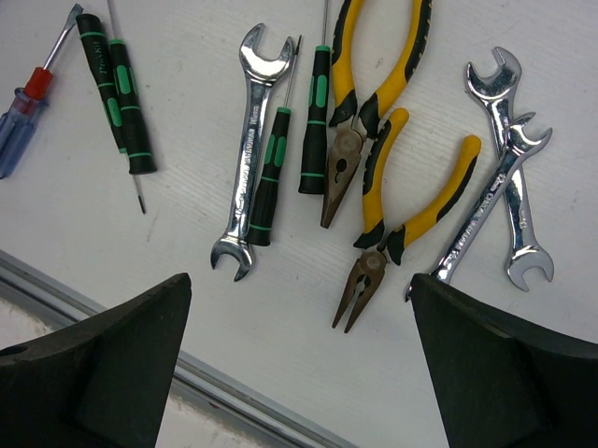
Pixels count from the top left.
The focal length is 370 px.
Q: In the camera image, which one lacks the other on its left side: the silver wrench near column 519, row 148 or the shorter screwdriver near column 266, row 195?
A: the shorter screwdriver
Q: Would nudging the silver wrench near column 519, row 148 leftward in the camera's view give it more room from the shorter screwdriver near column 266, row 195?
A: no
